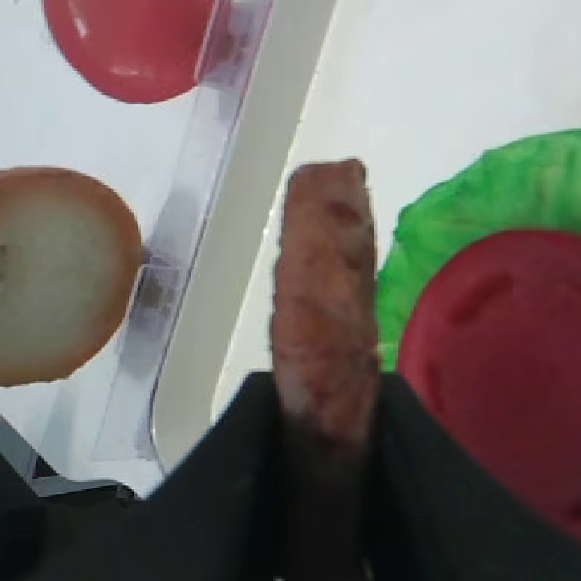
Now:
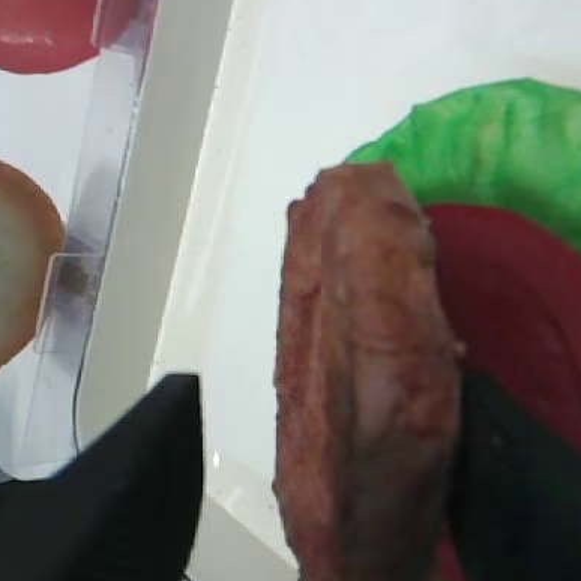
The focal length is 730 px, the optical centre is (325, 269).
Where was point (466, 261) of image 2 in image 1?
[537, 271]
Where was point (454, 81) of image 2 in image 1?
[517, 125]
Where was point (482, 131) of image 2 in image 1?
[546, 171]
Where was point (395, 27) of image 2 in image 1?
[465, 79]
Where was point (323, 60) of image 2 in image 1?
[397, 104]
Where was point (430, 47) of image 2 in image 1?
[496, 96]
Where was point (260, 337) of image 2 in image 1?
hidden
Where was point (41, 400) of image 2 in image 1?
[111, 400]
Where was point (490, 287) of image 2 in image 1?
[558, 292]
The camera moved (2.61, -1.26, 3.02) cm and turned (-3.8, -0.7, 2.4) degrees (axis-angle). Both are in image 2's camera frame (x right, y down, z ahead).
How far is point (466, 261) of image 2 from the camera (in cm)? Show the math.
In image 1: (537, 271)
Lens distortion: small
With the camera's turn undone = (537, 271) rotated by (3.8, 0.7, -2.4) degrees = (546, 213)
Parallax in x = 546 - 466 = 80 px
Pixels from centre = 546 - 325 = 221 px
Depth = (focal length * move right - pixels from centre * move ahead) / parallax = (730 * 2.61 - 221 * 3.02) / 80 = (1905.3 - 667.42) / 80 = 1237.88 / 80 = 15.5 cm
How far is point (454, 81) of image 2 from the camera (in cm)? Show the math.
In image 1: (517, 125)
Lens distortion: small
With the camera's turn undone = (517, 125) rotated by (3.8, 0.7, -2.4) degrees = (522, 65)
Parallax in x = 522 - 454 = 68 px
Pixels from centre = 522 - 325 = 197 px
Depth = (focal length * move right - pixels from centre * move ahead) / parallax = (730 * 2.61 - 197 * 3.02) / 68 = (1905.3 - 594.94) / 68 = 1310.36 / 68 = 19.3 cm
